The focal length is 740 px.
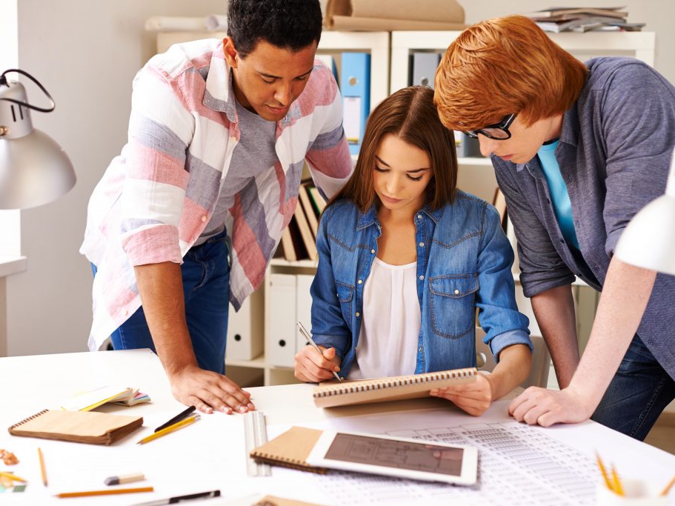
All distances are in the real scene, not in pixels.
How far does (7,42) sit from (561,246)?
169 cm

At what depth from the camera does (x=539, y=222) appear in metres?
1.47

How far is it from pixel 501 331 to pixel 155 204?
698mm

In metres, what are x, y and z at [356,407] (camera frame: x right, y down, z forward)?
(0.03, 0.26, 1.26)

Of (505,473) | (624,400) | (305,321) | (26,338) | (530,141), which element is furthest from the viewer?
(305,321)

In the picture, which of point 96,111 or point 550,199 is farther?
point 96,111

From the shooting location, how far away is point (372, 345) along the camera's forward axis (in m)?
1.58

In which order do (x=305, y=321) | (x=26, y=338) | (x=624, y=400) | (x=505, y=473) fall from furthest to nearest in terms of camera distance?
(x=305, y=321), (x=26, y=338), (x=624, y=400), (x=505, y=473)

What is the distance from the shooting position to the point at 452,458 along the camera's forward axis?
1049 millimetres

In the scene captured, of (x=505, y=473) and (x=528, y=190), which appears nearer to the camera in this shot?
(x=505, y=473)

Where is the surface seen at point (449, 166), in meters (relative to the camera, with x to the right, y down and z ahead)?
(0.23, -0.18, 1.55)

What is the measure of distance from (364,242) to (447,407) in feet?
1.42

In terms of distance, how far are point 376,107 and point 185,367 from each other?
0.66 m

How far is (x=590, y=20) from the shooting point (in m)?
2.47

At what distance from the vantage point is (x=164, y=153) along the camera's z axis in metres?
1.38

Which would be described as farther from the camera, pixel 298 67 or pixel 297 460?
pixel 298 67

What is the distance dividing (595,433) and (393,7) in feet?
6.02

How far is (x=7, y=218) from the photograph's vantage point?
223 centimetres

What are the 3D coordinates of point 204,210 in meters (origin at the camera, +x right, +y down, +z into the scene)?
(-0.28, -0.09, 1.56)

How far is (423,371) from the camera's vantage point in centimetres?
153

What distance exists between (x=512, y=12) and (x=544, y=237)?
1.87m

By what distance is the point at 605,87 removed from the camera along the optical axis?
1.23 meters

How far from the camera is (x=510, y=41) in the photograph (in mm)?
1180
